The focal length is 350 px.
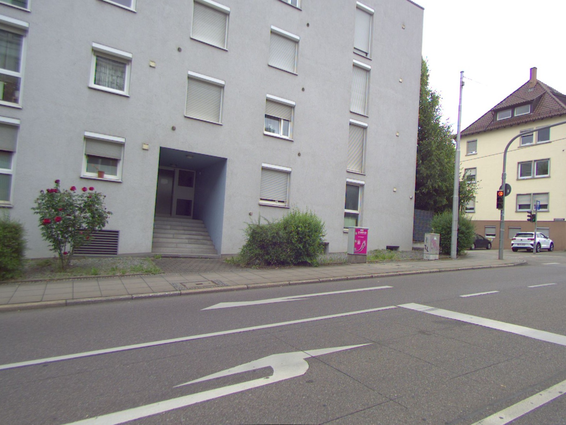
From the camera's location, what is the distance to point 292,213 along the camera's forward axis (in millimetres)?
11901

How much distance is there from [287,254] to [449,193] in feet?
41.0

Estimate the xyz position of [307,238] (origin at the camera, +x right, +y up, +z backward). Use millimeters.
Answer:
(829, -848, -11789)

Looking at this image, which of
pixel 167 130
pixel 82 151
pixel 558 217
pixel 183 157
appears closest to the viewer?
pixel 82 151

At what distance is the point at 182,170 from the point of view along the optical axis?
18311 millimetres

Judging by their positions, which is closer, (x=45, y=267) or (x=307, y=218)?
(x=45, y=267)

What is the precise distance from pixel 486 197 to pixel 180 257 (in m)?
33.1

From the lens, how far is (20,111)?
995cm

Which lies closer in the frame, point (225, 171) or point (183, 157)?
point (225, 171)

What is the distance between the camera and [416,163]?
65.8 ft

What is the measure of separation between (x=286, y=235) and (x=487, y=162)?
31519mm

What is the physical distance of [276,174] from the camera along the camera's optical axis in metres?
14.6

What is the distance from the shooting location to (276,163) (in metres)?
14.4

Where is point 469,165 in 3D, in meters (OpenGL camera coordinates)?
(19.51, 4.71, -36.56)

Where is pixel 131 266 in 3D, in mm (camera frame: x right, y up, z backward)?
(-4268, -1459, -9736)

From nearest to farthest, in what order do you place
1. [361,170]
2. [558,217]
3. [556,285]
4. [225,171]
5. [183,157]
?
[556,285]
[225,171]
[183,157]
[361,170]
[558,217]

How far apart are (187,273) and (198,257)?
2.94 meters

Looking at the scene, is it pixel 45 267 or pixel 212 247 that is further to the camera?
pixel 212 247

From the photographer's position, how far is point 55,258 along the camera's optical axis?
32.6 feet

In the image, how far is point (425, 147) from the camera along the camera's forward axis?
1964cm

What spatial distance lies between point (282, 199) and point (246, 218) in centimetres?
193

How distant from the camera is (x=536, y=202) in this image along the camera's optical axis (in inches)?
1226

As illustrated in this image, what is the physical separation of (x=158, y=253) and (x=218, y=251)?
216 cm
